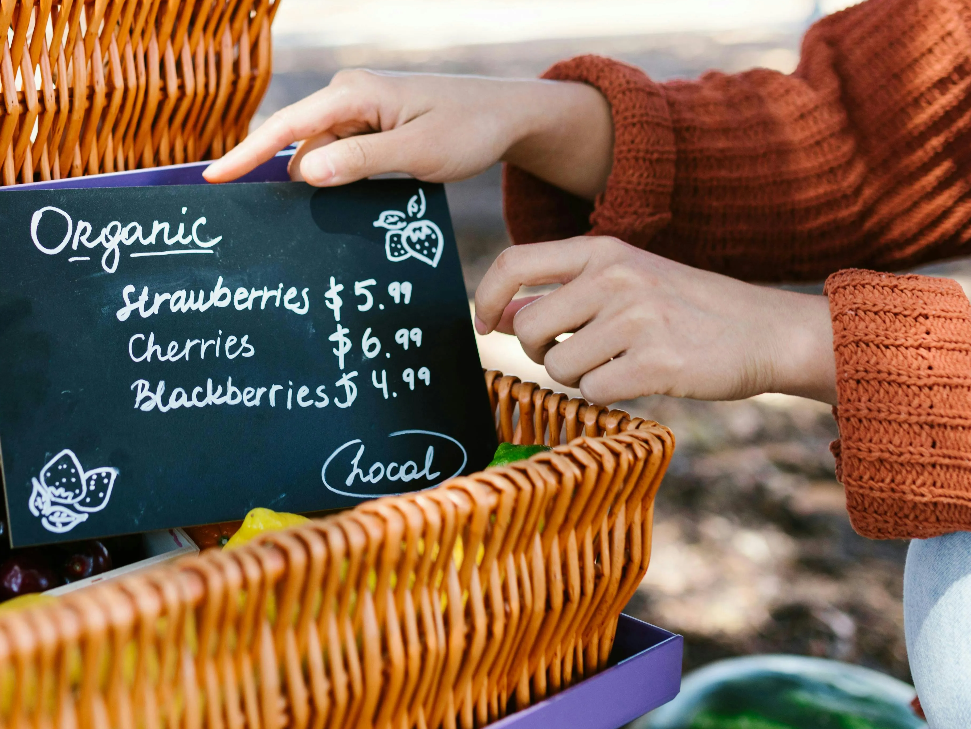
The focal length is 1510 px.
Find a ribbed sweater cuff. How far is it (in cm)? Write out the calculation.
Pixel: (909, 403)
Opposite edges: (891, 274), (923, 536)
Size in the image = √((923 - 891)² + (536 - 274)²) = 264 px
Real size ≈ 12.8 cm
Distance = focal length × real size / size in the image = 1510 × 12.8 / 264 = 73.2 cm
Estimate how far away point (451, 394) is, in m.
0.788
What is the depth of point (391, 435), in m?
0.766
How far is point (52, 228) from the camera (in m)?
0.714
